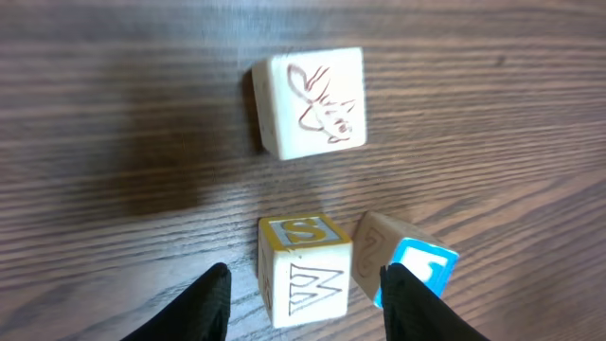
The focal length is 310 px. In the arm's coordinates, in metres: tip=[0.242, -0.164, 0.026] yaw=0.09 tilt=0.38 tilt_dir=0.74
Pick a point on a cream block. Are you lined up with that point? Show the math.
Cream block: at (303, 270)
Where the gripper would land: (295, 270)
Offset right in the picture ≈ 0.003 m
Offset up in the picture ≈ -0.001 m
Picture right, in the arm's axes = (cos(yaw), sin(yaw)) = (cos(0.09), sin(0.09)) = (0.996, 0.090)
Picture up, in the arm's axes = (-sin(yaw), cos(yaw)) = (-0.090, 0.996)
Move = offset right · picture right + offset up · picture up = 0.003 · (0.996, 0.090) + (-0.001) · (-0.090, 0.996) = (0.003, -0.001) m
New position = tip + move = (0.242, -0.164) + (0.003, -0.001) = (0.245, -0.165) m
Length of the move = √(0.003² + (-0.001)²) = 0.003 m
Lined up (within 0.02 m)? 0.003 < 0.02, so yes
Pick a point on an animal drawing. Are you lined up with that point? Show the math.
Animal drawing: at (311, 102)
Where the gripper would land: (295, 270)
Offset right in the picture ≈ 0.006 m
Offset up in the picture ≈ 0.053 m
Picture right, in the arm's axes = (cos(yaw), sin(yaw)) = (cos(0.09), sin(0.09)) = (0.996, 0.090)
Picture up, in the arm's axes = (-sin(yaw), cos(yaw)) = (-0.090, 0.996)
Move = offset right · picture right + offset up · picture up = 0.006 · (0.996, 0.090) + 0.053 · (-0.090, 0.996) = (0.001, 0.053) m
New position = tip + move = (0.242, -0.164) + (0.001, 0.053) = (0.243, -0.111) m
Length of the move = √(0.001² + 0.053²) = 0.053 m
Lined up (within 0.02 m)? 0.053 ≥ 0.02, so no
